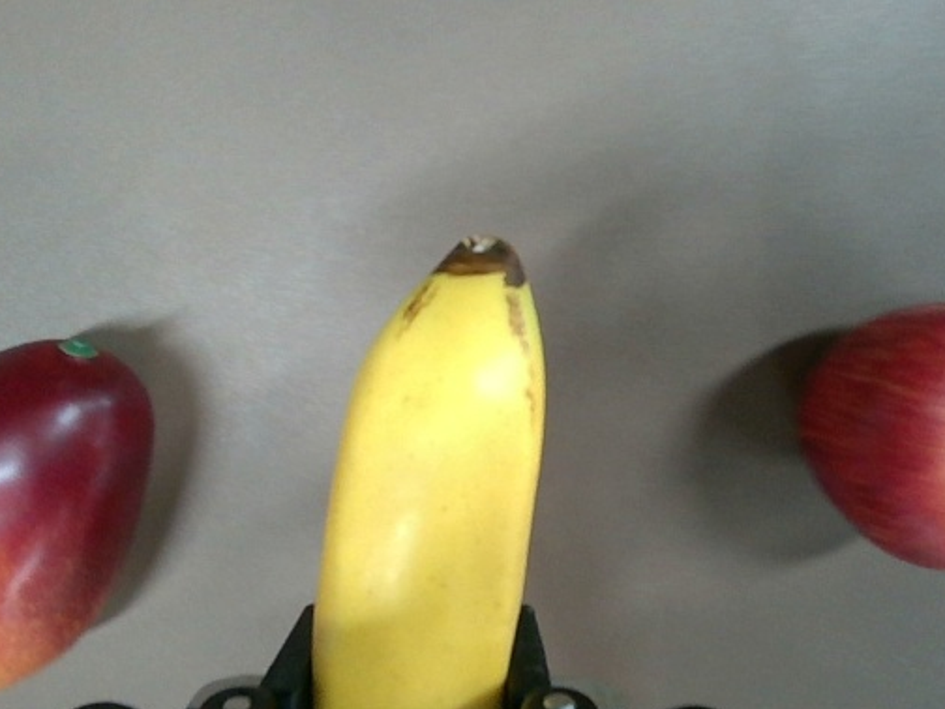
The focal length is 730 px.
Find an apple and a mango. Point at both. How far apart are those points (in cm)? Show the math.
Apple: pixel (934, 434), depth ~ 17.9 cm
Mango: pixel (8, 520), depth ~ 19.6 cm
Difference across the image ~ 24.2 cm
Depth difference = 19.6 - 17.9 = 1.7 cm
Distance = sqrt(difference across the image**2 + depth difference**2) = sqrt(24.2**2 + 1.7**2) = 24.3 cm
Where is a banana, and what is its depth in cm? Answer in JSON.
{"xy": [428, 558], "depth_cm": 12.4}
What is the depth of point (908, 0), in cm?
21.8
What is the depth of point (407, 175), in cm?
22.8
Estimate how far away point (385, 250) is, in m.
0.232
